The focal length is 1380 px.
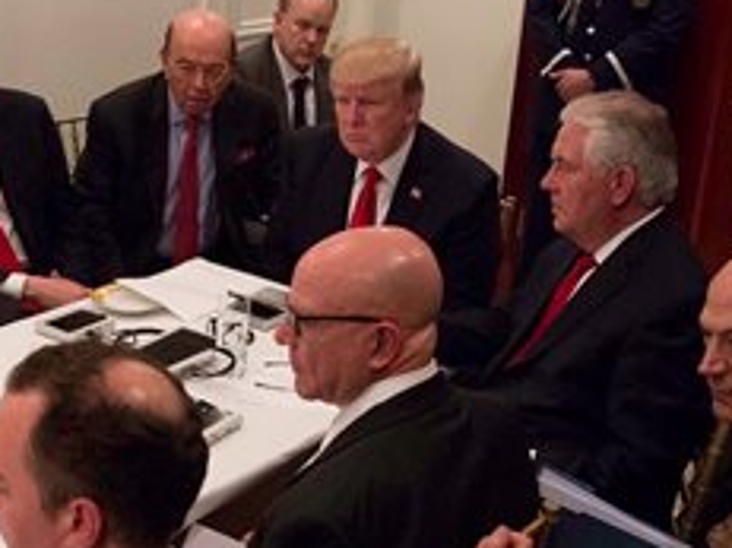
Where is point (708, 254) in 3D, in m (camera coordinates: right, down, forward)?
(1.27, -0.07, 5.26)

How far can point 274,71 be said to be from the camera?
179 inches

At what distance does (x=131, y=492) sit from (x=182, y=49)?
2505 mm

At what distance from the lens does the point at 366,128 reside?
128 inches

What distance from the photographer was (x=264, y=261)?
3.56 meters

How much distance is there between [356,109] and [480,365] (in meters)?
0.67

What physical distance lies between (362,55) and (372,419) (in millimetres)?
1512

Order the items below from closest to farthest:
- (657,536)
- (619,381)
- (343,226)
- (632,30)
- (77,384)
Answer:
(77,384), (657,536), (619,381), (343,226), (632,30)

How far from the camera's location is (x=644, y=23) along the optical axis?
16.0 feet

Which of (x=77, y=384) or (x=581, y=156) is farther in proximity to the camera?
(x=581, y=156)

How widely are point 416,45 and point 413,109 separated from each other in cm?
251

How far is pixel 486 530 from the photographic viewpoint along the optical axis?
75.7 inches

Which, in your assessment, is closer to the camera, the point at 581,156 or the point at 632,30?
the point at 581,156

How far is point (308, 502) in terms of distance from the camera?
1761 millimetres

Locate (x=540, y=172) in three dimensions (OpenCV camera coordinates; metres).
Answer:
(0.65, -0.38, 5.26)

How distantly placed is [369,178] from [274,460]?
44.5 inches

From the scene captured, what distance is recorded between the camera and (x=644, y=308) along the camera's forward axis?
8.74ft

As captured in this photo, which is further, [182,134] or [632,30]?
[632,30]

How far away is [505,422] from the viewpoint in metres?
2.02

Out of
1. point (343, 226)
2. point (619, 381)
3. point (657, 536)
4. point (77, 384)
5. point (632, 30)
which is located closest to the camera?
point (77, 384)

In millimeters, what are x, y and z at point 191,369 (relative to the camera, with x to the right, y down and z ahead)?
(-341, 185, 2671)

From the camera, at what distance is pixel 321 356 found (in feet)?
6.63

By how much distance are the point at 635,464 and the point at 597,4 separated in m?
2.63
